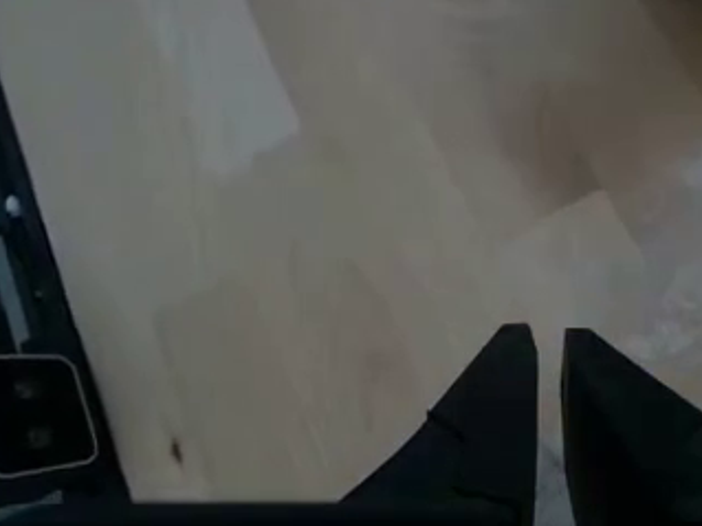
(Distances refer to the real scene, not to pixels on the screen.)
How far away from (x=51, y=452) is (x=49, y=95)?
154 mm

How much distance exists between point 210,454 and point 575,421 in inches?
8.19

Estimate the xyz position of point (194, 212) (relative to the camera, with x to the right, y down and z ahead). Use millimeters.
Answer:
(-59, -20, 290)

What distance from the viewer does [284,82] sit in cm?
28.2

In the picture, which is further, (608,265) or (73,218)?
(73,218)

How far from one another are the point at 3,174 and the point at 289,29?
142mm

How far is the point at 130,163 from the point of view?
30.5cm

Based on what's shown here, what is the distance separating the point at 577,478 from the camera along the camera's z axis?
3.36 inches

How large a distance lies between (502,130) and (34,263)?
0.201m

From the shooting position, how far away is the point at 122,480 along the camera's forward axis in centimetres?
28.5

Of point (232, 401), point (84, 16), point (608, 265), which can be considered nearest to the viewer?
point (608, 265)

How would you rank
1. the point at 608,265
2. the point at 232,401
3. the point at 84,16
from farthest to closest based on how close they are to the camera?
the point at 84,16 → the point at 232,401 → the point at 608,265

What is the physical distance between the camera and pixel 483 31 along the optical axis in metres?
0.251

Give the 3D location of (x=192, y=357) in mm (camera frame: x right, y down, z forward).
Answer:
(-57, 35, 281)

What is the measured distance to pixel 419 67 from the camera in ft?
0.851

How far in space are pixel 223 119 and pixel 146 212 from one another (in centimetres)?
4.8

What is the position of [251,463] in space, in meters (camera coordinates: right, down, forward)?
(-0.034, 0.070, 0.264)

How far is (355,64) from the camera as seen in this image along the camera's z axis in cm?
27.0

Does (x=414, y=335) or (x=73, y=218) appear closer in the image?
(x=414, y=335)

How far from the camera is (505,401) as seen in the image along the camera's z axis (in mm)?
75

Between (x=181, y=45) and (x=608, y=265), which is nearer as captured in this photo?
(x=608, y=265)

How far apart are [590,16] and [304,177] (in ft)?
0.388

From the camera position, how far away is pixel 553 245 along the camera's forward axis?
231 mm
